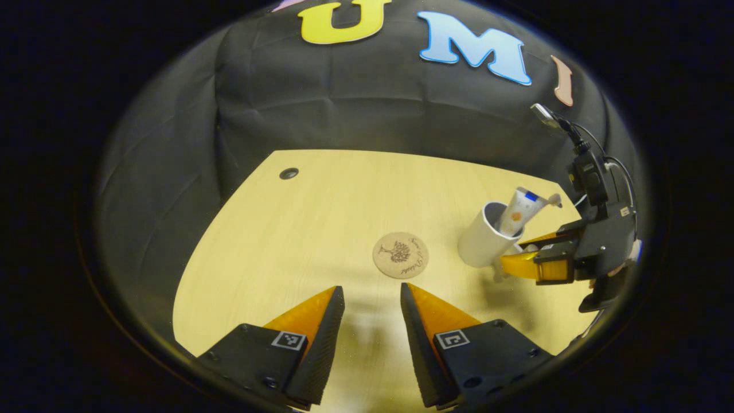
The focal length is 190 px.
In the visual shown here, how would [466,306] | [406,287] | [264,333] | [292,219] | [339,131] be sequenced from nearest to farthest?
1. [264,333]
2. [406,287]
3. [466,306]
4. [292,219]
5. [339,131]

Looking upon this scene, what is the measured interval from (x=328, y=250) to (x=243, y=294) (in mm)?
187

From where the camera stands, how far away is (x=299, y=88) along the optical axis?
0.430 meters

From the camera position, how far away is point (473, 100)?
39.4 centimetres

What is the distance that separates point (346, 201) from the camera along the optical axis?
40.8 cm

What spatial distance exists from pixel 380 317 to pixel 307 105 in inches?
25.82

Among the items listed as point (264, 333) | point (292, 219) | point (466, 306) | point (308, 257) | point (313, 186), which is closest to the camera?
point (264, 333)

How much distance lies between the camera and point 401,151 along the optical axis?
57.6 cm

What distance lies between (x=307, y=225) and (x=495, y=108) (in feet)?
2.217

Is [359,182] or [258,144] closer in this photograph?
[359,182]

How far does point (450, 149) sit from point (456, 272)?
1.512 feet

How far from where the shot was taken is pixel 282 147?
0.604m

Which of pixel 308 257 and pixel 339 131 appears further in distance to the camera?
pixel 339 131

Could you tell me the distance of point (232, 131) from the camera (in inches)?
21.36

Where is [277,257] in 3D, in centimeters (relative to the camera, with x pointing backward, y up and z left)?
(-29.8, -9.6, 16.6)

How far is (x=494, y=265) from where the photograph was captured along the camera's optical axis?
10.80 inches

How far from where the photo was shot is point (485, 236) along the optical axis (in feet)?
0.744

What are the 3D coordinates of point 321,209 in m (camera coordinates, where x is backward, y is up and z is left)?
(-0.389, 0.006, 0.101)

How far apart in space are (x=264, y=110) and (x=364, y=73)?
1.244ft

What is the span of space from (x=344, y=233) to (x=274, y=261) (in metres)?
0.145

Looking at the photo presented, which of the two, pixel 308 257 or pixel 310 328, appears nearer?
pixel 310 328

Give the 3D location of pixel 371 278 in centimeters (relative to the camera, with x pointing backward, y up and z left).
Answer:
(-27.5, -12.1, -0.6)

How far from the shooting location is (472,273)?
0.271m
